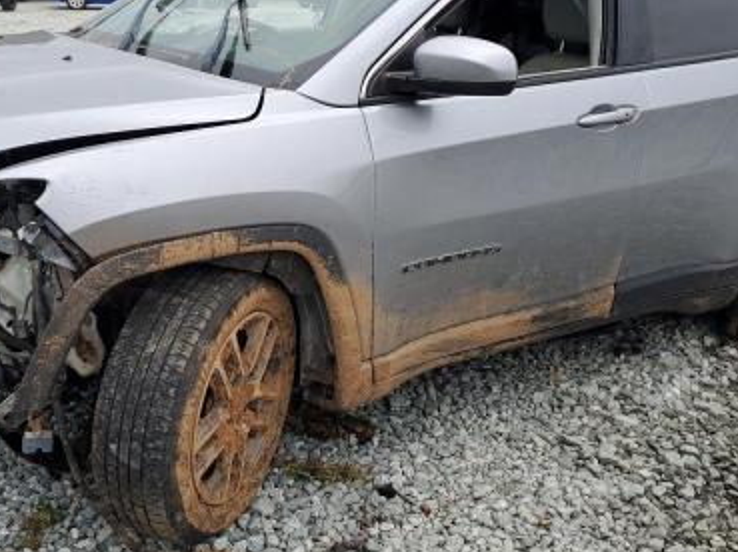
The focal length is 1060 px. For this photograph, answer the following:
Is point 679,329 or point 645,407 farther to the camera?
point 679,329

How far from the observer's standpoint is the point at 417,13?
3300 millimetres

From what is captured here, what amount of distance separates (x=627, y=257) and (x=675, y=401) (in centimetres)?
78

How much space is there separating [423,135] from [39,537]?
5.43ft

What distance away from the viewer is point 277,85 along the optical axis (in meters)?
3.11

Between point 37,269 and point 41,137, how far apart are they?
34 cm

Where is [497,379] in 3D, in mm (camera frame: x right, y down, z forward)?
(529, 427, 4468)

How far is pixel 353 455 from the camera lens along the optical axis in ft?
12.3

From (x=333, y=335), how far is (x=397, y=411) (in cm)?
95

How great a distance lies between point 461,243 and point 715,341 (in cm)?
223

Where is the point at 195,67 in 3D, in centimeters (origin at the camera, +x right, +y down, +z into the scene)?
(-56, -67, 334)

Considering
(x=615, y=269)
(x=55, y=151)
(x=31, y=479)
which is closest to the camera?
(x=55, y=151)

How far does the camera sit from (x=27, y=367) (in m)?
2.73

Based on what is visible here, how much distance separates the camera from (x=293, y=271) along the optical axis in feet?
10.1

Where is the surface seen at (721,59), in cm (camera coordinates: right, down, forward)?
(141, -87, 433)

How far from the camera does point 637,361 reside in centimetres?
484

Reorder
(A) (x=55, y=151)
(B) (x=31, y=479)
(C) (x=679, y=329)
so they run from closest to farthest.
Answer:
(A) (x=55, y=151) → (B) (x=31, y=479) → (C) (x=679, y=329)

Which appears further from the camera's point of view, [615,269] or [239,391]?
[615,269]

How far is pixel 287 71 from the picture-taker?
3170mm

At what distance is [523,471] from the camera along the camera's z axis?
12.5 feet

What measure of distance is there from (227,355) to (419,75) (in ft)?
3.27

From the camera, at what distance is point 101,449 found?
2.82 metres

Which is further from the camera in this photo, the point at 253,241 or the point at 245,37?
the point at 245,37
